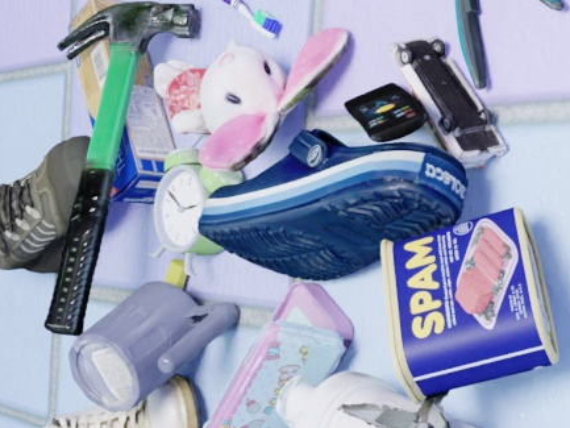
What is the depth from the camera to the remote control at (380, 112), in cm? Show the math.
Opposite edges: (360, 125), (419, 100)
Real span across the line of sight ≈ 4.5 cm
Span in the image = √((419 − 360)² + (125 − 100)²) = 64 px
Focal length ≈ 1210 px
Distance = focal length × real span ÷ span in the image = 1210 × 4.5 ÷ 64 = 85.1 cm
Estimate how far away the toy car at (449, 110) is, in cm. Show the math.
Opposite edges: (408, 41), (488, 162)
Real span across the line of sight ≈ 10.2 cm
Span in the image = √((488 − 408)² + (162 − 41)²) = 145 px
Distance = focal length × real span ÷ span in the image = 1210 × 10.2 ÷ 145 = 85.1 cm
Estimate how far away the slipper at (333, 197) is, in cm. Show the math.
Opposite edges: (212, 192), (456, 221)
Real span across the line of sight ≈ 18.3 cm
Span in the image = √((456 − 212)² + (221 − 192)²) = 246 px
Distance = focal length × real span ÷ span in the image = 1210 × 18.3 ÷ 246 = 90.0 cm
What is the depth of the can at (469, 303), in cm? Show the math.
Opposite edges: (387, 324), (545, 282)
Real span across the line of sight ≈ 10.5 cm
Span in the image = √((545 − 387)² + (324 − 282)²) = 163 px
Distance = focal length × real span ÷ span in the image = 1210 × 10.5 ÷ 163 = 77.9 cm
